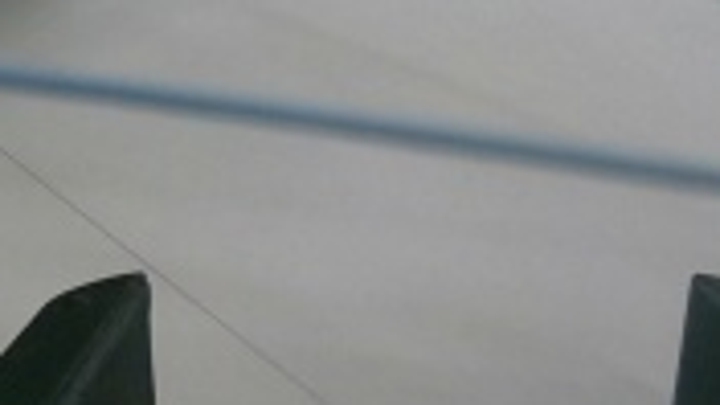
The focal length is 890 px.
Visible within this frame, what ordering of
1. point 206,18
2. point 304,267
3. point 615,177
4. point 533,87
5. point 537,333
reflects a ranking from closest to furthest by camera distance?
point 537,333, point 304,267, point 615,177, point 533,87, point 206,18

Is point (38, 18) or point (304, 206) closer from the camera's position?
point (304, 206)

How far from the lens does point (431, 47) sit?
0.339 metres

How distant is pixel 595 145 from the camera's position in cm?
29.5

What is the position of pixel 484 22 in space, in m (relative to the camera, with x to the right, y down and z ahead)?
(0.047, -0.068, 0.349)

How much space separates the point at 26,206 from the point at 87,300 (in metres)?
0.206

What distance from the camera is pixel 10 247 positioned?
0.271m

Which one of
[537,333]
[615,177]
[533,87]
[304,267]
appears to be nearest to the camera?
[537,333]

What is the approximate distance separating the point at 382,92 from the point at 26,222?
12.9cm

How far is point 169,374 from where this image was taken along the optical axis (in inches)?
9.18

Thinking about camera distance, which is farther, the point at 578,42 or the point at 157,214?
the point at 578,42

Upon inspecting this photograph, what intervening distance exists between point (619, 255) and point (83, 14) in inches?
9.18

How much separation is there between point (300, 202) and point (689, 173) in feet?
0.391

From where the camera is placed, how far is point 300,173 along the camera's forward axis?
0.291 meters

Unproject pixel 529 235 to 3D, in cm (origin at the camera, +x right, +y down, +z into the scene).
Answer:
(5.0, 1.0, 26.6)

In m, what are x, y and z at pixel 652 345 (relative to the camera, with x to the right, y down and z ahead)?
(0.077, 0.038, 0.235)

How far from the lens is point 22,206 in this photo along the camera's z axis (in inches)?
11.18

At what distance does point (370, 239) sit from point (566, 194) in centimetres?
6.3

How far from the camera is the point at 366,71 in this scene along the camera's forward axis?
329mm

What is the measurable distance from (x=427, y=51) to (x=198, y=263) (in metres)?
0.127

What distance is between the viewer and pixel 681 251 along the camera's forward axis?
0.260 meters

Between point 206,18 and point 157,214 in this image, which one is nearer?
point 157,214

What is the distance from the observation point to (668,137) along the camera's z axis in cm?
29.7
